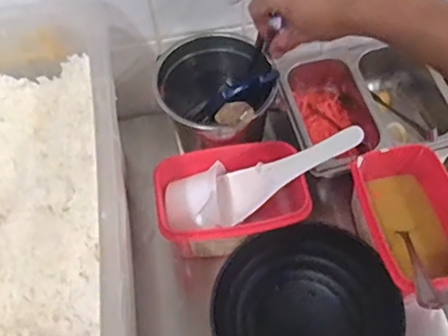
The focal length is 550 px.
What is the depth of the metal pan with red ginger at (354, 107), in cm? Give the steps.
Edge pixels: (292, 65), (346, 168)
Real size ≈ 14.6 cm
Size in the image = √((346 − 292)² + (168 − 65)²) = 116 px
Distance from the camera = focal length × real size / size in the image = 550 × 14.6 / 116 = 69.2 cm
